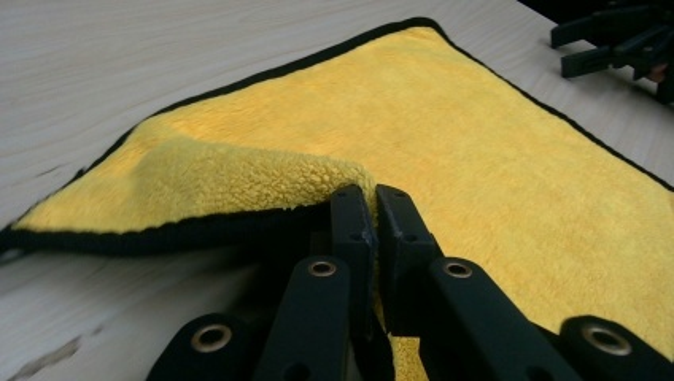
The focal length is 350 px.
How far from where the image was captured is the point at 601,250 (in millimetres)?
219

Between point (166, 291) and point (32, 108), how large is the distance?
13.1 cm

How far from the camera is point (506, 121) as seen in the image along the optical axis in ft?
0.920

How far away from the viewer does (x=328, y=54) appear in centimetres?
28.2

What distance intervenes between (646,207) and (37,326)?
0.371 metres

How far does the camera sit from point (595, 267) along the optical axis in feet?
0.685

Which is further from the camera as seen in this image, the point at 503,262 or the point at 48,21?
the point at 48,21

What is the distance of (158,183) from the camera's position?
0.453 feet

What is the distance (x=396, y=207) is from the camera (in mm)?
94

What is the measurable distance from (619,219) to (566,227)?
0.053 meters

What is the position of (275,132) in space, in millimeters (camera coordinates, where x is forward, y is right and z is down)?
(213, -38, -36)

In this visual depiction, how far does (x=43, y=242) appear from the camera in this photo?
13.9cm

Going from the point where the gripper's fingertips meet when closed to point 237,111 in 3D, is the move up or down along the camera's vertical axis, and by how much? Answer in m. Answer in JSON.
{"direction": "up", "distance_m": 0.057}

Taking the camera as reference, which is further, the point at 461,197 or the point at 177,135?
the point at 461,197

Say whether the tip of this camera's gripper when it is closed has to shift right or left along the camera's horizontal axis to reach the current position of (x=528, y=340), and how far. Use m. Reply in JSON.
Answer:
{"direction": "right", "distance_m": 0.020}

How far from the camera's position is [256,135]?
20.7 cm

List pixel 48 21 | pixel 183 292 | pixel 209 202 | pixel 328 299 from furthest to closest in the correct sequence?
pixel 48 21, pixel 183 292, pixel 209 202, pixel 328 299

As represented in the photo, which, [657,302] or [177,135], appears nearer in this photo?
[177,135]

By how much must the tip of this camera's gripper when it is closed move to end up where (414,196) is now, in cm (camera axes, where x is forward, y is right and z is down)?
(9.3, 3.6, -0.4)

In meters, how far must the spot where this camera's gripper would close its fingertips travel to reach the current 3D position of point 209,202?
0.056

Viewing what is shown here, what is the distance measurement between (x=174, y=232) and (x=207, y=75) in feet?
0.476

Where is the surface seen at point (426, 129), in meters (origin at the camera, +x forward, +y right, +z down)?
(0.249, 0.065, -0.044)

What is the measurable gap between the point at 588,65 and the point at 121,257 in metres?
0.434

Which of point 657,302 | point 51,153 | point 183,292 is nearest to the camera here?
point 183,292

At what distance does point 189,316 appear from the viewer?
0.140 m

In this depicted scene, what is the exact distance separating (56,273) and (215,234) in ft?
0.234

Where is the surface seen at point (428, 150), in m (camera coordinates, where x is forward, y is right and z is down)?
(0.235, 0.062, -0.028)
